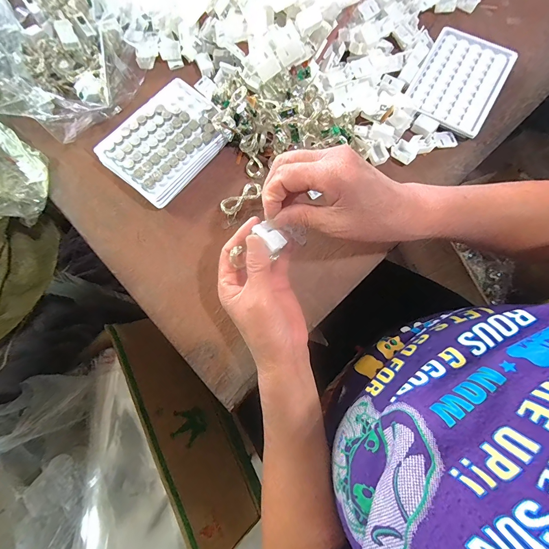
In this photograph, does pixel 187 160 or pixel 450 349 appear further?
pixel 187 160

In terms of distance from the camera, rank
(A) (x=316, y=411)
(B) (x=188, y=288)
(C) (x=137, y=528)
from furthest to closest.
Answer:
(C) (x=137, y=528) → (B) (x=188, y=288) → (A) (x=316, y=411)

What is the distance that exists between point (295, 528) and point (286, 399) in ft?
0.33

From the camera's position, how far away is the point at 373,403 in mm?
260

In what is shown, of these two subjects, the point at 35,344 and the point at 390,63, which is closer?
the point at 390,63

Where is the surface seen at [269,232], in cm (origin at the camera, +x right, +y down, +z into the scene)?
(-0.4, -3.5, 25.4)

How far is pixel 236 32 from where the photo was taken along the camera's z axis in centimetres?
35.3

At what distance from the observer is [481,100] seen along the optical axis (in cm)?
36.4

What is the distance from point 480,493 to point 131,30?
569 millimetres

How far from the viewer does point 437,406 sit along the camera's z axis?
20.5 cm

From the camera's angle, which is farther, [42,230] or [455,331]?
[42,230]

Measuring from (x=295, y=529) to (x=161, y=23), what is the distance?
561 millimetres

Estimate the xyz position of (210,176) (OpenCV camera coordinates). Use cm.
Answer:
(-7.6, -11.6, 36.1)

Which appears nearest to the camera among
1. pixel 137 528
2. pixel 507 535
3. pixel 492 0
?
pixel 507 535

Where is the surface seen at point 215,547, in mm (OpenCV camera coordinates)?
(-92, 425, 474)

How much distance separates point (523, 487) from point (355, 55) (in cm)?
44.5

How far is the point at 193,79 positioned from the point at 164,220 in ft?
0.67

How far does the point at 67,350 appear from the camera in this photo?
71.8 cm

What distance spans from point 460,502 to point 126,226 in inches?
14.49

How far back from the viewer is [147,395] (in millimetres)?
528

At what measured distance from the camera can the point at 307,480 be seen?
25.7 centimetres

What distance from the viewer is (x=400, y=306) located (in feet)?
2.65

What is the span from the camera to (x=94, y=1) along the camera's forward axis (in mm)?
394
